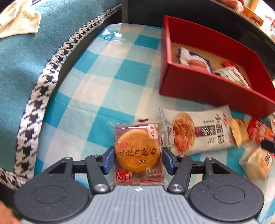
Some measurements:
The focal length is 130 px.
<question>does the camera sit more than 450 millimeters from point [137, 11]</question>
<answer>No.</answer>
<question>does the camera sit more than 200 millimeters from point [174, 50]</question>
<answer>Yes.</answer>
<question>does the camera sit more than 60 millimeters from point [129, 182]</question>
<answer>Yes.</answer>
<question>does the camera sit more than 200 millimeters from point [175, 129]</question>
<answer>No.</answer>
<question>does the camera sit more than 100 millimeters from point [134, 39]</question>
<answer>Yes.</answer>
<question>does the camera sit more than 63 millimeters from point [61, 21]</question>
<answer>Yes.</answer>
